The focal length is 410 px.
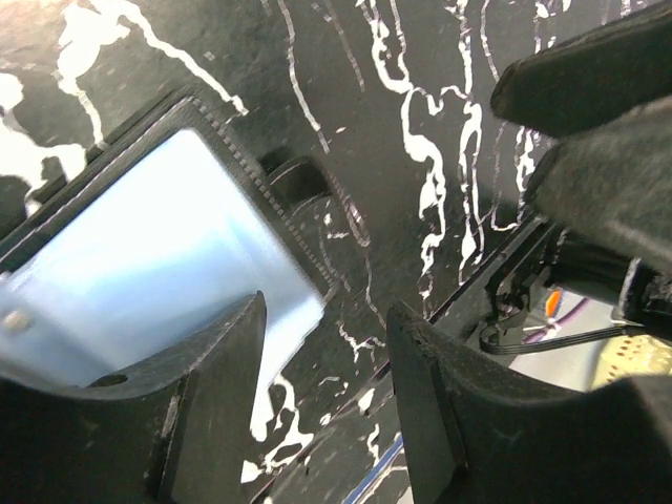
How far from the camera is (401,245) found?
21.1 cm

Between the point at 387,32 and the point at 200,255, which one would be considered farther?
the point at 387,32

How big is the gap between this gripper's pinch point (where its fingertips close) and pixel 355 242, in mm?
47

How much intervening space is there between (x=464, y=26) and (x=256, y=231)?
149 millimetres

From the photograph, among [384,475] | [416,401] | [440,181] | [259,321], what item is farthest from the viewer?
[384,475]

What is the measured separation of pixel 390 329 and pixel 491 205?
0.527 ft

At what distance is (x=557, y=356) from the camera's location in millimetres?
466

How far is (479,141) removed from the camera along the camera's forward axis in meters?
0.234

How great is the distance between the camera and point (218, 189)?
0.121 m

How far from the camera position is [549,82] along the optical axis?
0.341ft

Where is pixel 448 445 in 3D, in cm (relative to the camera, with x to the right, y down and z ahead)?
(2.1, 3.4, 7.2)

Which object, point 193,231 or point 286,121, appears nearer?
point 193,231

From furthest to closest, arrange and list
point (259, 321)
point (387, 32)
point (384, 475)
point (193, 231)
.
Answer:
point (384, 475) > point (387, 32) > point (259, 321) > point (193, 231)

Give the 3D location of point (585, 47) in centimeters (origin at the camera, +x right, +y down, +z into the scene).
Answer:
(6.2, -5.0, 9.8)

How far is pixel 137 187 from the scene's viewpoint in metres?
0.108

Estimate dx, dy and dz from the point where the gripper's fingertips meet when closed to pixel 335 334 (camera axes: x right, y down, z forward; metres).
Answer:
(0.005, 0.019, 0.047)

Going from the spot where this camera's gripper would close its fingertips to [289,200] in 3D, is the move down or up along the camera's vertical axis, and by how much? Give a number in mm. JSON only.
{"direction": "up", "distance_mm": 40}

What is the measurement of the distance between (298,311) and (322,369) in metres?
0.049

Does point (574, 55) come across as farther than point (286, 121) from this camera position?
No

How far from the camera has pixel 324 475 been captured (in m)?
0.229

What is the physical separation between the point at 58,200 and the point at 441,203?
0.586ft

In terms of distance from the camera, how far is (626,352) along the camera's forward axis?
0.596 m

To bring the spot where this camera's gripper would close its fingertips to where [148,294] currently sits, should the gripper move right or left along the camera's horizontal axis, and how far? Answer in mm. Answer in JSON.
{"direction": "left", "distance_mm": 49}

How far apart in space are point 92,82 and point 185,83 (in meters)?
0.025

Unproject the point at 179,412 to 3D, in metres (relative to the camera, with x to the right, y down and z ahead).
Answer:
(-0.025, 0.026, 0.068)

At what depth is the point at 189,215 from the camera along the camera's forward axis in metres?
0.118

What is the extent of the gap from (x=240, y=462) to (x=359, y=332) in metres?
0.103
